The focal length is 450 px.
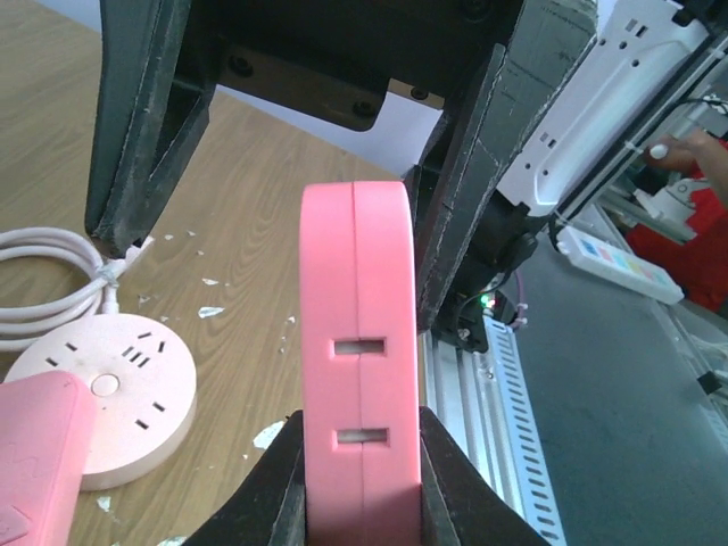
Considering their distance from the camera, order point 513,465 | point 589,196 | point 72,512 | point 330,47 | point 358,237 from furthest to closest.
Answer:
point 589,196
point 513,465
point 72,512
point 330,47
point 358,237

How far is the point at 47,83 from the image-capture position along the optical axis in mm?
489

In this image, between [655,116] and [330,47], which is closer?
[330,47]

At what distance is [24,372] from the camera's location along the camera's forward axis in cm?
24.7

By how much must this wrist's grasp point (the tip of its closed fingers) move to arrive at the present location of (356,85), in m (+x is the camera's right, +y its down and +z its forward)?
(-0.002, -0.091, 0.037)

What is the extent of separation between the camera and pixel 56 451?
20.3cm

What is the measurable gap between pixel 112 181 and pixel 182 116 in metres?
0.04

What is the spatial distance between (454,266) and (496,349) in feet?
1.48

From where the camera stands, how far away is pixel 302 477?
0.07m

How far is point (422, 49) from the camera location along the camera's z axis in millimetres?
122

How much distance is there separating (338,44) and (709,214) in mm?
1539

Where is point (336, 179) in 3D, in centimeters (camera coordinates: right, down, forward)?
(-3.7, -14.0, 63.6)

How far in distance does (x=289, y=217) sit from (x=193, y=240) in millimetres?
126

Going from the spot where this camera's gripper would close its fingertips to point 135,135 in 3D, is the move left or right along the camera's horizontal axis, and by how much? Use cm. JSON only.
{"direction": "left", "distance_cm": 4.2}

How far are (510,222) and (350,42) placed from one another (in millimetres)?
360

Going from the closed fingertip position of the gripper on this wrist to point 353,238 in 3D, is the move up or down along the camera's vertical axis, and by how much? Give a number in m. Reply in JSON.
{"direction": "up", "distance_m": 0.040}

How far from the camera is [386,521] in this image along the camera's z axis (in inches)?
2.45

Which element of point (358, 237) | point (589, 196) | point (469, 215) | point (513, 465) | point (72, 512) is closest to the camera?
point (358, 237)

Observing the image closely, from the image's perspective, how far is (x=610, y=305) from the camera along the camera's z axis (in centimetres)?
75.7

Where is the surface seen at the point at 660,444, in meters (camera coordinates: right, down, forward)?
(0.361, 0.202, 0.535)

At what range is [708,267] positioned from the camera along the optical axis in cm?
134.6

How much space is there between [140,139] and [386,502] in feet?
0.24

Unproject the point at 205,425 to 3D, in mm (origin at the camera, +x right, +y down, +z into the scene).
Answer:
(-108, 102, 304)

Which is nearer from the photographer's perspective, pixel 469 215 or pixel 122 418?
pixel 469 215

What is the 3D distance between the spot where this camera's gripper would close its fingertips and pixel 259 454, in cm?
24.1

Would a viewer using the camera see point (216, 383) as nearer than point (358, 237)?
No

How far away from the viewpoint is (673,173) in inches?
51.27
